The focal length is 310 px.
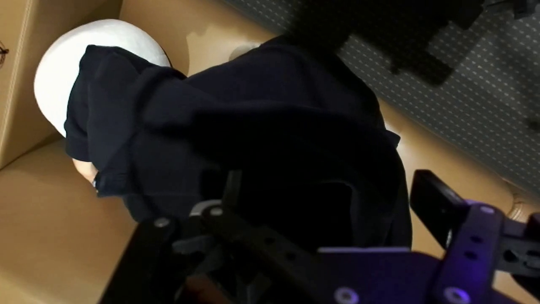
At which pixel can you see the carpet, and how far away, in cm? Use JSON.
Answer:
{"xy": [477, 126], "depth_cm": 118.2}

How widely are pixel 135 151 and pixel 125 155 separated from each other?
0.53 inches

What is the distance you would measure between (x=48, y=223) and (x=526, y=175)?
5.243ft

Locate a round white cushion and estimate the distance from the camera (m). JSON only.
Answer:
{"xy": [52, 84], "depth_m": 0.639}

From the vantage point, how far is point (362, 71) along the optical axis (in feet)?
3.94

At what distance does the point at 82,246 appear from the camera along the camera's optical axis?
0.71 metres

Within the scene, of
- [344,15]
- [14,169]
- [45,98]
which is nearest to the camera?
[45,98]

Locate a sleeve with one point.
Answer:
(98, 109)

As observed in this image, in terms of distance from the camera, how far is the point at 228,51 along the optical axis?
80.2cm

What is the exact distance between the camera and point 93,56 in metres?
0.54

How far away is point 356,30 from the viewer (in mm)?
1158

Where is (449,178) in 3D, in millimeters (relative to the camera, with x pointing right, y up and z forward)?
(467, -69, 815)

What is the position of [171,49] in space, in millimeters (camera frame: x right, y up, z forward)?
(-265, 276, 824)

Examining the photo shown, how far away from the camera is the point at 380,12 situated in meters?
1.12

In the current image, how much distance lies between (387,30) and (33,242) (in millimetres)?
1234

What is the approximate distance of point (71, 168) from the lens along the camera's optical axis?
2.661ft

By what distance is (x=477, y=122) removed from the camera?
117.7 centimetres

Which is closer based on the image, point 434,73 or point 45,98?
point 45,98

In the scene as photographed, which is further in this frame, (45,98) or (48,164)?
(48,164)

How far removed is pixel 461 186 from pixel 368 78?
55.4cm
